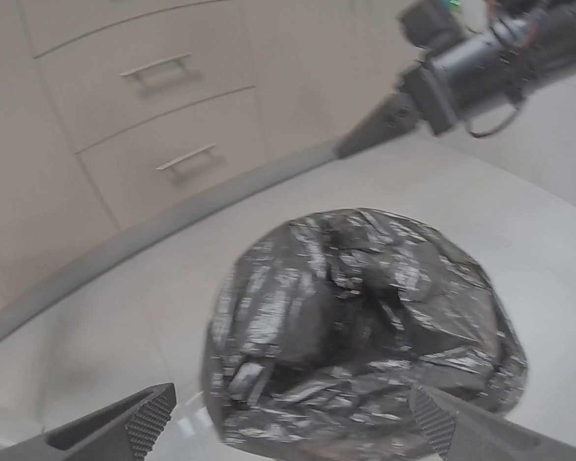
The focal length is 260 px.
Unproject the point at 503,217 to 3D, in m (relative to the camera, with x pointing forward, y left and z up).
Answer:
(0.623, -0.640, 0.057)

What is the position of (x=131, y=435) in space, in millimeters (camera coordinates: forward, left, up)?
(55, 49, -61)

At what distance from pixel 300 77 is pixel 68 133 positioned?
59.9cm

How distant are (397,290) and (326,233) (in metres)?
0.10

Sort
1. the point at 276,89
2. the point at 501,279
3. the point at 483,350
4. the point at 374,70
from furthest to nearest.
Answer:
1. the point at 374,70
2. the point at 276,89
3. the point at 501,279
4. the point at 483,350

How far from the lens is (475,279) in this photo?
181 mm

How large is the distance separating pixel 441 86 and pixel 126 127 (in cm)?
59.0

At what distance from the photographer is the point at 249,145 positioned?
701 mm

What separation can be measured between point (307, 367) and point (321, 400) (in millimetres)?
25

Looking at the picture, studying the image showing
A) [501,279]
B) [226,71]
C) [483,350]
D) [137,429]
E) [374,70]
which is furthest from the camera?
[374,70]

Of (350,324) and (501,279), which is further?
(501,279)

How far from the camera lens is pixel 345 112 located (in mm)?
839

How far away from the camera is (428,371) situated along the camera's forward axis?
0.484 feet

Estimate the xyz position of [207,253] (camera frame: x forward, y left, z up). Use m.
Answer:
(0.650, 0.210, -0.056)

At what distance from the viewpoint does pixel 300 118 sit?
0.75 meters

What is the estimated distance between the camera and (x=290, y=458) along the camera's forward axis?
0.358 ft

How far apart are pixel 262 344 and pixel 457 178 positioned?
37.16 inches

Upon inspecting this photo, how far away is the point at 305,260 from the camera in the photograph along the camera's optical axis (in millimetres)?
214

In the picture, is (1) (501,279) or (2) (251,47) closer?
(1) (501,279)

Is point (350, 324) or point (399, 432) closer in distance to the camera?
point (399, 432)

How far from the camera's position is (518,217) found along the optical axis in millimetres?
616

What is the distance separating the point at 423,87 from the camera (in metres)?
0.15

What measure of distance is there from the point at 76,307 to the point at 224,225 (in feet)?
1.59
